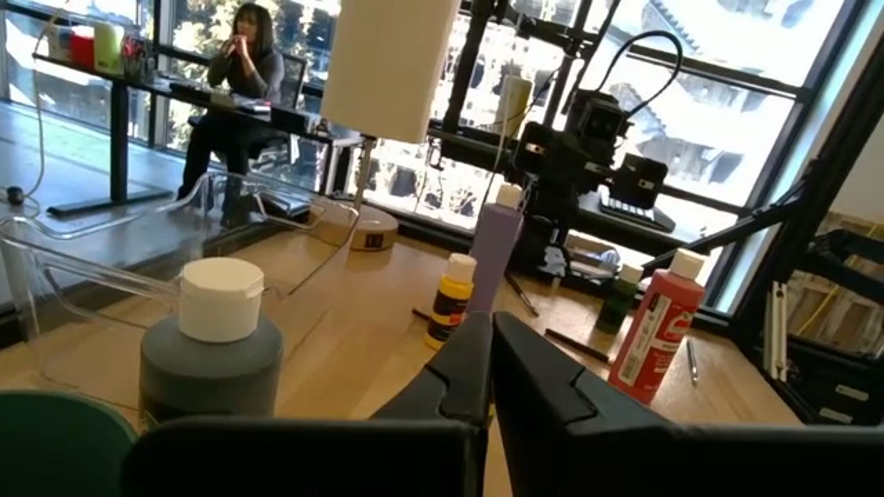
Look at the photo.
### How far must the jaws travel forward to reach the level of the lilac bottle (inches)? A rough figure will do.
16 in.

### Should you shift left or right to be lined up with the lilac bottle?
Right.

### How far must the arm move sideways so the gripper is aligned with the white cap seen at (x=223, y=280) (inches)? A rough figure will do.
Left 4 in.

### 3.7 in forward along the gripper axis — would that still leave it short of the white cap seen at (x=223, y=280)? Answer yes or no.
No.

